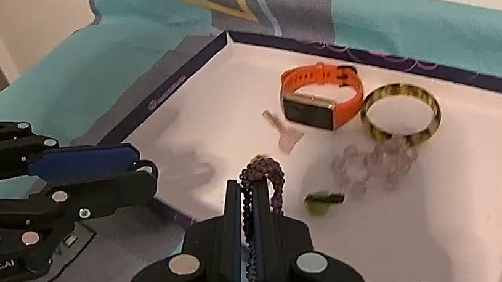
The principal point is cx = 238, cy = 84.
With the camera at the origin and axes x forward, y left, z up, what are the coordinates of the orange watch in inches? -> [10.9, -1.8, -0.3]
